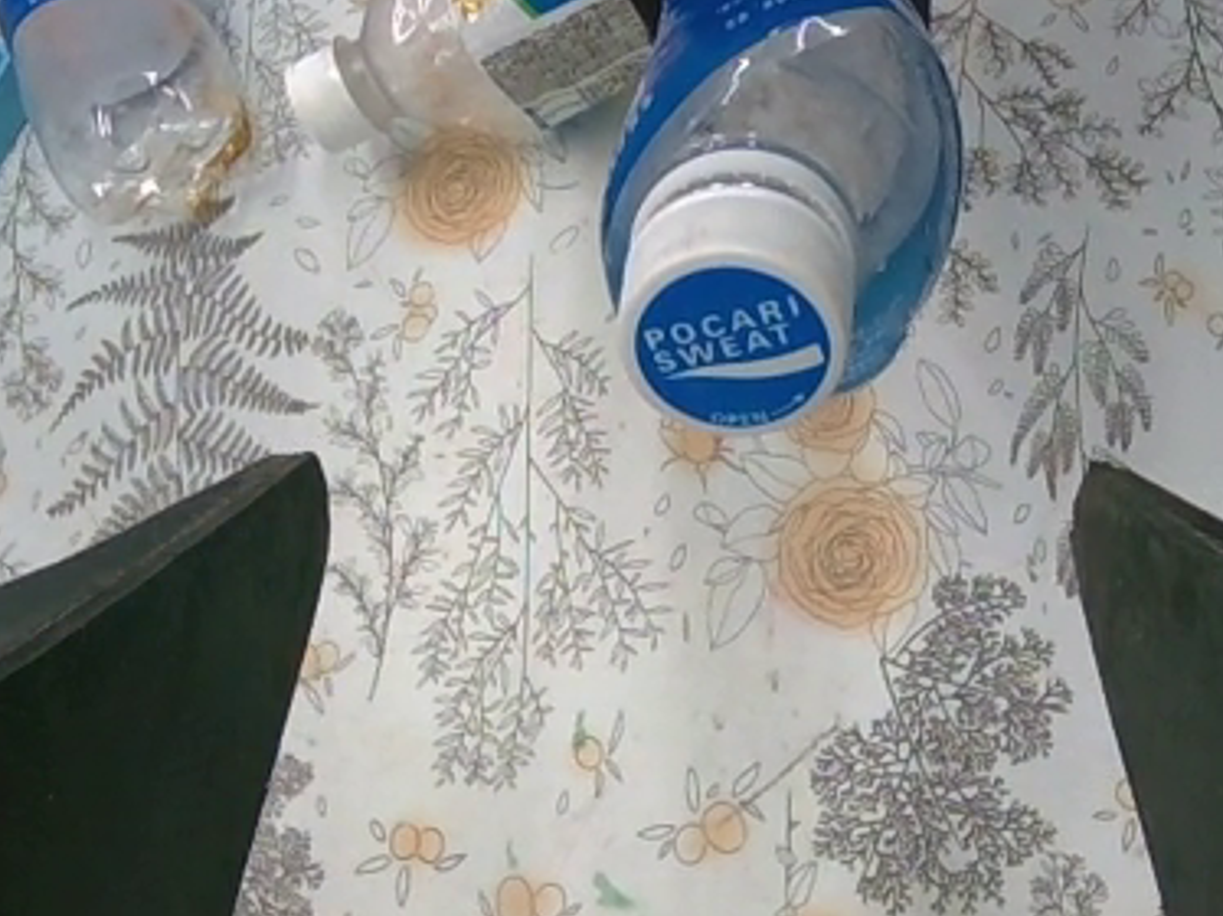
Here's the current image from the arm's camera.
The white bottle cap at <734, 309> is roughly 29mm across.
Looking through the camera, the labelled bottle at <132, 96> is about 398mm away.
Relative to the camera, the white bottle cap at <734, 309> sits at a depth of 156mm.
